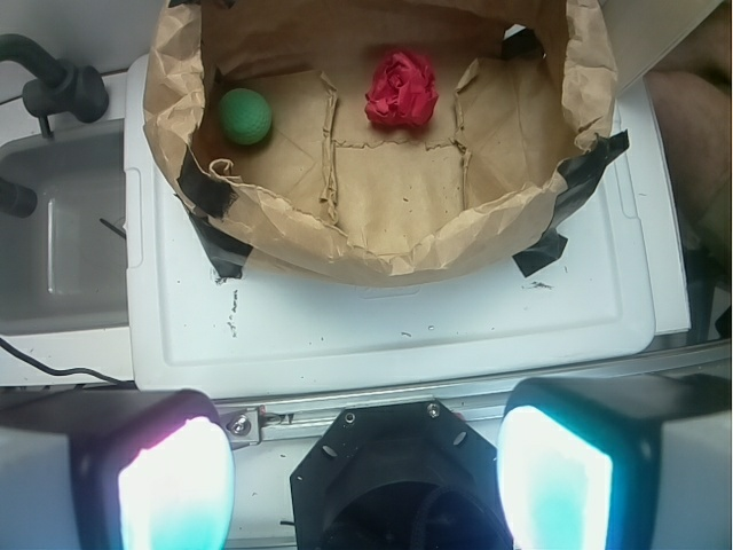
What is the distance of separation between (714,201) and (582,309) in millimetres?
295

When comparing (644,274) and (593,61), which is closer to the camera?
(593,61)

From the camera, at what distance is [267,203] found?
0.541ft

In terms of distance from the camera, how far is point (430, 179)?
11.69 inches

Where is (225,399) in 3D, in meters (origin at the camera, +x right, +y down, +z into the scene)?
(-0.096, 0.093, 0.293)

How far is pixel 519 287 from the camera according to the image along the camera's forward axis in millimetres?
292

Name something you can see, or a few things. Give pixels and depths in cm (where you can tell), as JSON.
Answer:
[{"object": "red paper", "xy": [401, 91], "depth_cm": 26.3}, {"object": "smooth green ball", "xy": [246, 115], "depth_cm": 27.3}, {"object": "open brown paper bag", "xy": [389, 245]}]

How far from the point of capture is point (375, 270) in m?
0.166

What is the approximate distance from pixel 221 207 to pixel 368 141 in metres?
0.166

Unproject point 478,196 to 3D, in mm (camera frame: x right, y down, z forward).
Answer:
(102, -66, 294)

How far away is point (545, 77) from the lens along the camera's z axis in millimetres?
277

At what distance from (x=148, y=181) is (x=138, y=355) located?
0.472 feet

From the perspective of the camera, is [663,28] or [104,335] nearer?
[663,28]

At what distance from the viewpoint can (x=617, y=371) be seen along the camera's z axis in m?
0.284

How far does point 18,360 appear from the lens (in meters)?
0.308

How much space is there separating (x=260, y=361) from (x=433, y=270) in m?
0.178

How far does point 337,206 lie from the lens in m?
0.298
